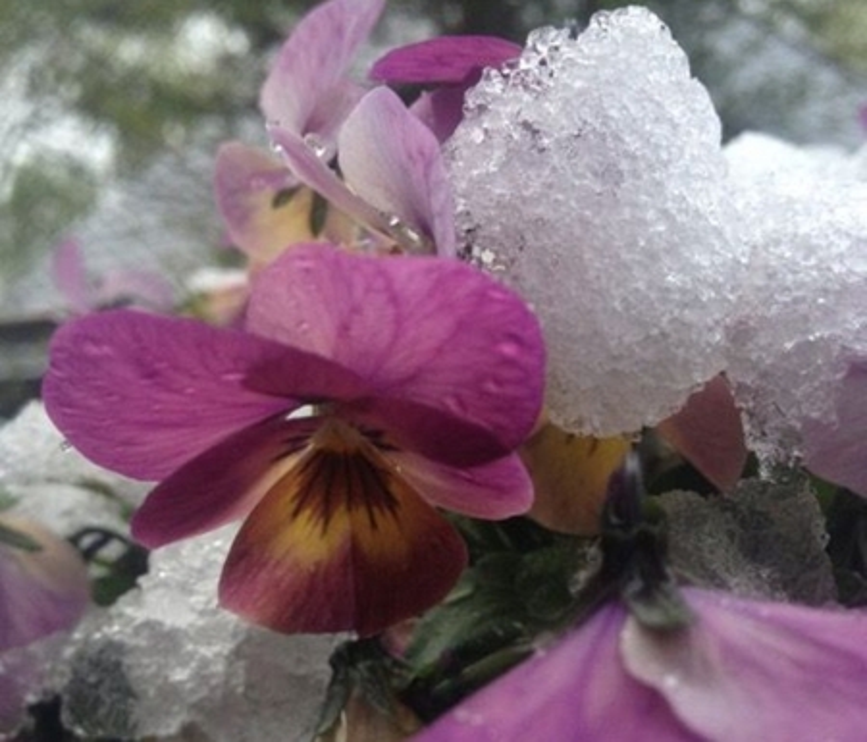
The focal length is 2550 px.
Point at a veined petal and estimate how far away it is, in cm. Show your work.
Position in the image: (162, 388)
Edge pixels: (43, 396), (328, 372)
Size in the image = √((328 − 43)² + (396 − 372)²) = 286 px
Real size ≈ 2.3 cm
Depth = focal length × real size / size in the image = 2550 × 2.3 / 286 = 20.5 cm
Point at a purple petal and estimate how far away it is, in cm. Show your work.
Position in the image: (411, 330)
Edge pixels: (261, 276), (538, 380)
Size in the image = √((538 − 261)² + (380 − 276)²) = 296 px
Real size ≈ 2.2 cm
Depth = focal length × real size / size in the image = 2550 × 2.2 / 296 = 19.0 cm
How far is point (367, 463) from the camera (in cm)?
21.5
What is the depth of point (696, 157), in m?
0.219
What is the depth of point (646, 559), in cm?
20.0
